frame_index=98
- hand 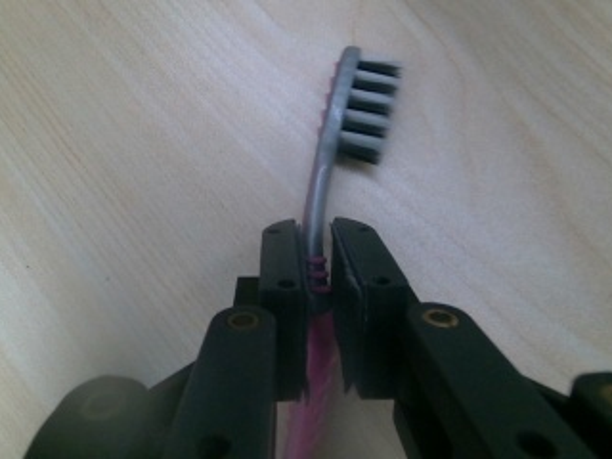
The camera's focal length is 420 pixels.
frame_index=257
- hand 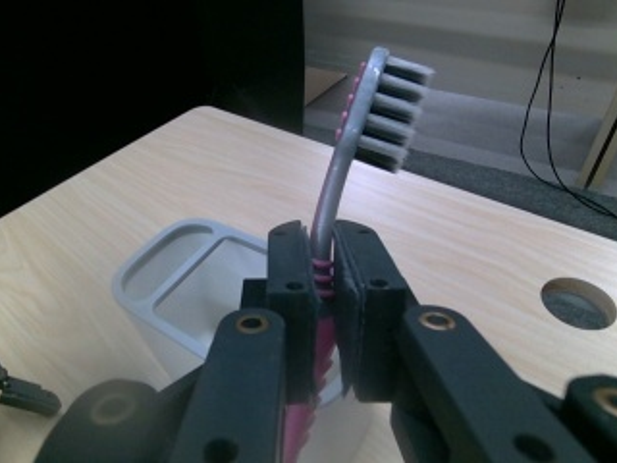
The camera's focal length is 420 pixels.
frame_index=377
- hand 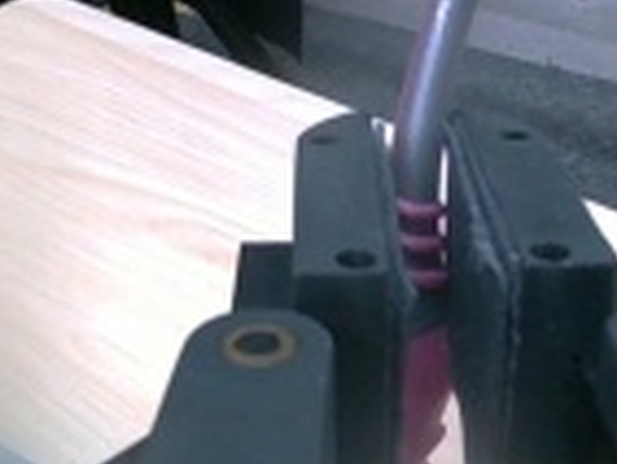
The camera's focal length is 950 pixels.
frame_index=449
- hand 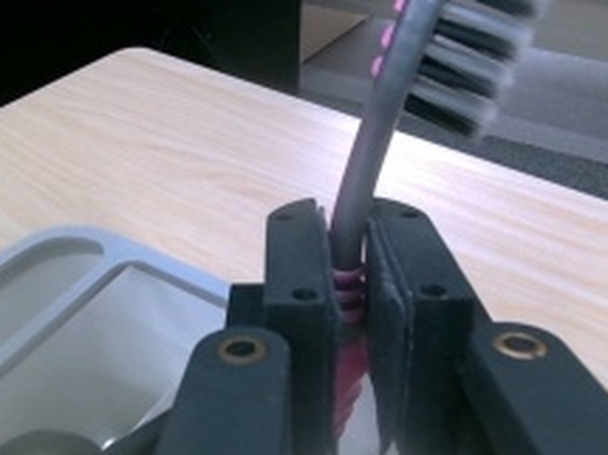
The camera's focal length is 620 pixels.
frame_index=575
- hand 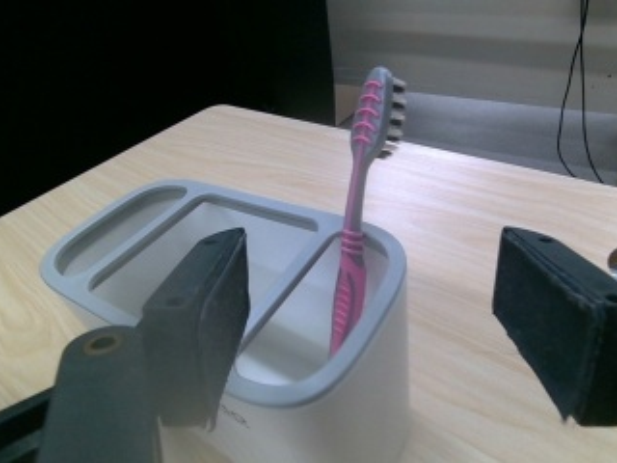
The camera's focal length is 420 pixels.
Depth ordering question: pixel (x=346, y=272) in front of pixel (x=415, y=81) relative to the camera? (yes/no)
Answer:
Yes
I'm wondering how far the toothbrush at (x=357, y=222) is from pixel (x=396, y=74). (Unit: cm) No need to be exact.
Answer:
157 cm
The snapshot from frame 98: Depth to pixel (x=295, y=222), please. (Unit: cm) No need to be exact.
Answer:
11 cm
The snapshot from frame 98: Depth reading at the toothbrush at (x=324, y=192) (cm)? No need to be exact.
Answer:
11 cm
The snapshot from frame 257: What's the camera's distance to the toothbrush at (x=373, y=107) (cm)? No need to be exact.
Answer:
10 cm
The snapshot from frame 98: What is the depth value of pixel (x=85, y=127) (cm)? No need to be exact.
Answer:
12 cm
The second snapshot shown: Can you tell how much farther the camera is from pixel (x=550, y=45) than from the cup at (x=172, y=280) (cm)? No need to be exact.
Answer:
99 cm
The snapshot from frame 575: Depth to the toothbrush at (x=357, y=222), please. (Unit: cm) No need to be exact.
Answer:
16 cm
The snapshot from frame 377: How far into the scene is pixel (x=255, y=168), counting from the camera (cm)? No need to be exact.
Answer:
44 cm
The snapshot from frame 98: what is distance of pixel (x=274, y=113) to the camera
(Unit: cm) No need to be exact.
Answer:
12 cm
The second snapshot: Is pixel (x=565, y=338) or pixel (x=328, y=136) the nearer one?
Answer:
Pixel (x=565, y=338)
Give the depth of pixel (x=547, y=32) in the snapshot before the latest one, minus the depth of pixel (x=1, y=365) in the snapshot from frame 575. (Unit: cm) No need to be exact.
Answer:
109 cm
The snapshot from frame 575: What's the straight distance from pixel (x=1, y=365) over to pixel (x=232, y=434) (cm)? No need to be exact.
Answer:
23 cm
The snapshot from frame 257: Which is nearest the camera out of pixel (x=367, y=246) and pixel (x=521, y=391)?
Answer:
Pixel (x=521, y=391)
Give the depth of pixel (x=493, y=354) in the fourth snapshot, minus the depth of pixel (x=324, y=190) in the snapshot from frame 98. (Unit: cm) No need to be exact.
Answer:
-5 cm
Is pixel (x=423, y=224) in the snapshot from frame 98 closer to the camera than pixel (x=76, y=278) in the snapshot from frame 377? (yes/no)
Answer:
Yes
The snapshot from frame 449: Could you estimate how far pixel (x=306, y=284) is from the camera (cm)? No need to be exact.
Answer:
8 cm
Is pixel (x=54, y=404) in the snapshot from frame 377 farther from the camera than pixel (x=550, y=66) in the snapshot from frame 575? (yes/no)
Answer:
No
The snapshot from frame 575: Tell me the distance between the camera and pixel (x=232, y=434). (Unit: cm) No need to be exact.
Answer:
16 cm
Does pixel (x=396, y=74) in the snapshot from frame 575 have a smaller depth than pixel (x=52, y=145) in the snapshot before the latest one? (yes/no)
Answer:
No
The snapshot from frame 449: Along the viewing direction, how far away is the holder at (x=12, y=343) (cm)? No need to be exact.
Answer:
17 cm
